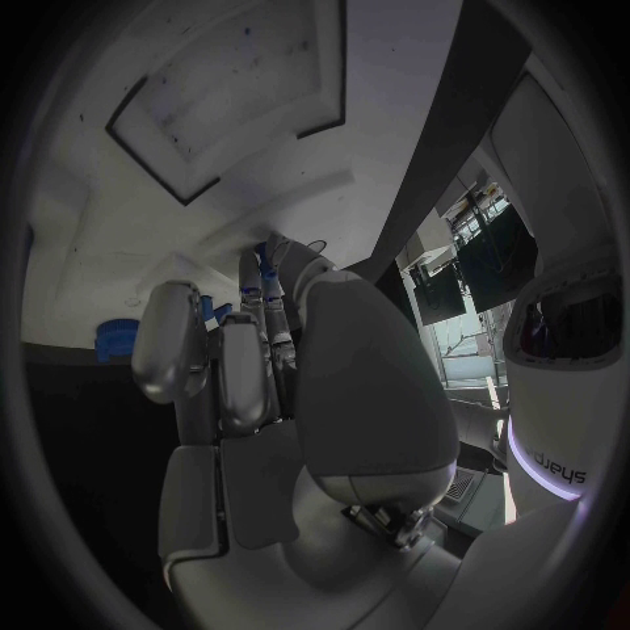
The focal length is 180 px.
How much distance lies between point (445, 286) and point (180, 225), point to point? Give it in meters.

1.833

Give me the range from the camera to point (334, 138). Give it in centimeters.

7.1

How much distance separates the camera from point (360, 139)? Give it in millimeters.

76

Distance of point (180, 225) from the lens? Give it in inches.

3.2

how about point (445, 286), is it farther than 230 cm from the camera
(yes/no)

No.

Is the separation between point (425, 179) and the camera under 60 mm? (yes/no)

No.

